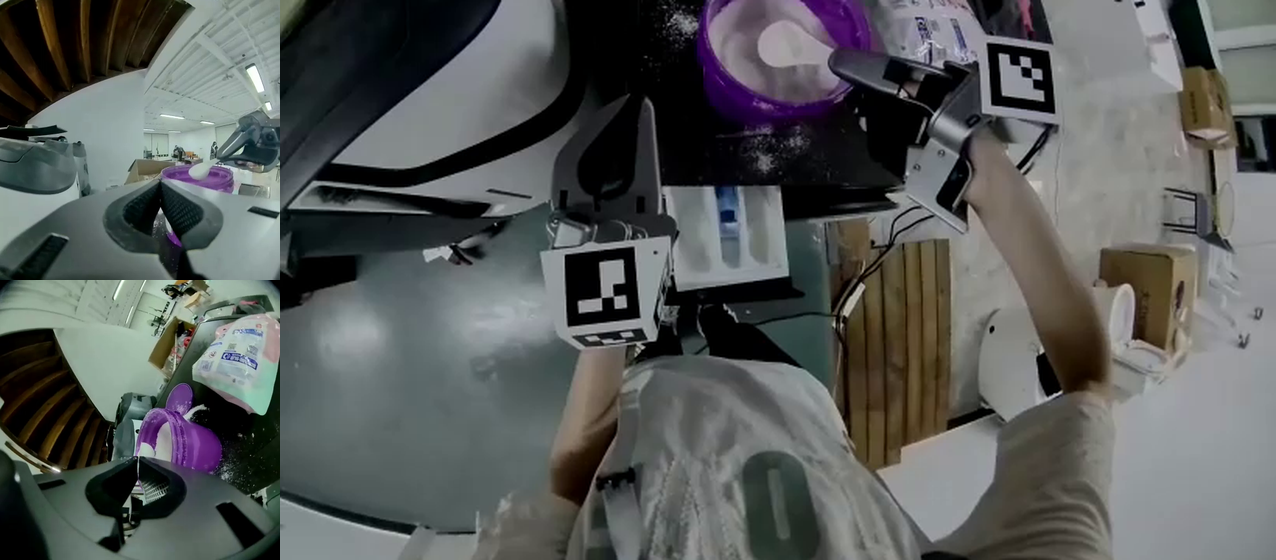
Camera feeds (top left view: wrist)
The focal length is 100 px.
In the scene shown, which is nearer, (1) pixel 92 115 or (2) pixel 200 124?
(1) pixel 92 115

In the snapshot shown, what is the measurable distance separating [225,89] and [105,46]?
115.76 inches

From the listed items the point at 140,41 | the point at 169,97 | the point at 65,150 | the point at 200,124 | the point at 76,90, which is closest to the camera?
the point at 65,150

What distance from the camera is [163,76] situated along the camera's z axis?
6.104 feet

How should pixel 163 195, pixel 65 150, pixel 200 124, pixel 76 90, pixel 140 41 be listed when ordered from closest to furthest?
pixel 163 195 → pixel 65 150 → pixel 140 41 → pixel 76 90 → pixel 200 124

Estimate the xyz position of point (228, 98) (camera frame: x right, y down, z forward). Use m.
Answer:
(2.820, -1.316, 2.248)

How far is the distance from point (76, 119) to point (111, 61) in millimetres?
938

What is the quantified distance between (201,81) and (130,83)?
5.627 feet

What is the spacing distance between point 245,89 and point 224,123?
9.535 ft

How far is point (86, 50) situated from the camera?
2.416ft

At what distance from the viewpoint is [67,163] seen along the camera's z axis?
28.9 centimetres

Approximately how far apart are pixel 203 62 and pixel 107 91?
1797mm

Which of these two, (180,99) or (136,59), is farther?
(180,99)

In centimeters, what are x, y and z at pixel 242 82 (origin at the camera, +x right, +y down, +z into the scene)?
(213.0, -121.4, 120.7)

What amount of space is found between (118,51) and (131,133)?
1.187m

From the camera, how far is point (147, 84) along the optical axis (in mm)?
1865

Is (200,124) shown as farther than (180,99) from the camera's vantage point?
Yes

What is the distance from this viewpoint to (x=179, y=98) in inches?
105.37

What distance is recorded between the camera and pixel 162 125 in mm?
4706

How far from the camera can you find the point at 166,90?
95.62 inches

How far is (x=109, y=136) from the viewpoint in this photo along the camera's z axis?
55.98 inches

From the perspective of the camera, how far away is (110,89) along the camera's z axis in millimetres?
1385

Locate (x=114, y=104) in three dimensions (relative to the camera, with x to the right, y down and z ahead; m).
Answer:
(-0.394, -0.524, 1.431)
